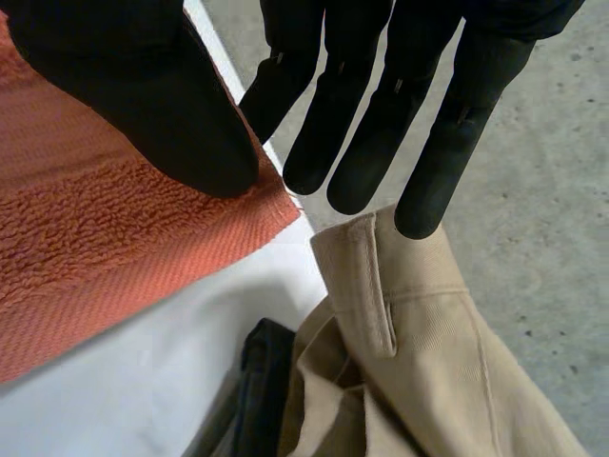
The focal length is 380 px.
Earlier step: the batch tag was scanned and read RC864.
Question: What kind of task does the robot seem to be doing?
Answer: Handling or sorting fabric items

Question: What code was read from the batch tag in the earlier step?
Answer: RC864

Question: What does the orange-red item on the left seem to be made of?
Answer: Terry cloth

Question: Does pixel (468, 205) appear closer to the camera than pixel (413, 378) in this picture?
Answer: Nope

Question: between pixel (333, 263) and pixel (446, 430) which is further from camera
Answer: pixel (333, 263)

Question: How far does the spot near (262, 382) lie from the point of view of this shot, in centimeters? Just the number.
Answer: 19.4

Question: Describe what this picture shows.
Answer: A black robotic hand reaches over a white surface holding a reddish-orange towel and a bunched tan piece of clothing, with a speckled grey floor beyond the edge.

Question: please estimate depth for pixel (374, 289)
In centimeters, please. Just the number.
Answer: 14.5

